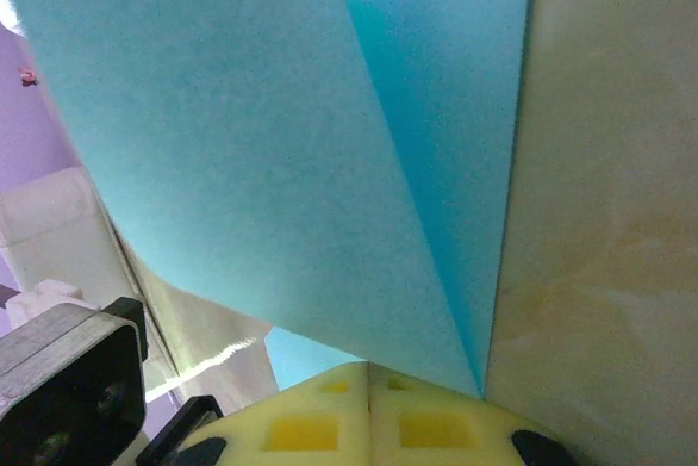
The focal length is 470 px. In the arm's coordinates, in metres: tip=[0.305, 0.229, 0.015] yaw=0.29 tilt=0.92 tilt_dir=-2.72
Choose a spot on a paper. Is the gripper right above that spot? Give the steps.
Paper: pixel (250, 141)
Going straight down, the gripper lands at: (389, 370)
Gap right in the image: about -0.009 m
Gap up in the image: about 0.054 m
Image right, in the arm's axes = (cos(yaw), sin(yaw)) = (cos(0.29), sin(0.29)) = (0.958, 0.286)
Image up, in the arm's axes = (-sin(yaw), cos(yaw)) = (-0.286, 0.958)
Move = gap right * image right + gap up * image up = -0.009 * (0.958, 0.286) + 0.054 * (-0.286, 0.958) = (-0.024, 0.049) m
Target = tip + move = (0.305, 0.229) + (-0.024, 0.049) = (0.281, 0.278) m
Length of the move = sqrt((-0.024)^2 + 0.049^2) = 0.055 m
Lined up (within 0.02 m)? 0.055 >= 0.02, so no
